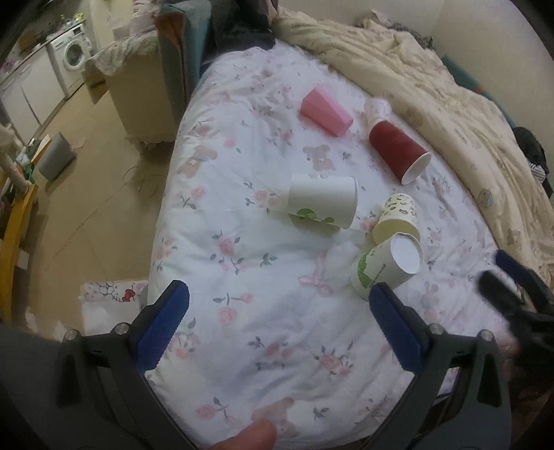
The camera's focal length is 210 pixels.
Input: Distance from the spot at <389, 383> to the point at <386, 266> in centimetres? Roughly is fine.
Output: 16 cm
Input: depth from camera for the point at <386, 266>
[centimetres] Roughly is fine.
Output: 20 cm
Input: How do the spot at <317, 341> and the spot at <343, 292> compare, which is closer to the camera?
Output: the spot at <317, 341>
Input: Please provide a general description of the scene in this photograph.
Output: A gripper with dark blue and black parts reaches over a bed covered by a pale sheet with a pink and grey floral print. Several cups or similar cylindrical objects in white, pink, dark red and pale yellow lie on it, with a bunched cream blanket along the far right side. To the left is a beige floor, with a white front-loading washing machine in the background.
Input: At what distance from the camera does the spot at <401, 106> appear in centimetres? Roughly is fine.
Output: 44 cm
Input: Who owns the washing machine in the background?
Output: The photo cannot show that.
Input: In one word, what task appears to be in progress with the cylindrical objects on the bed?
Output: Stacking
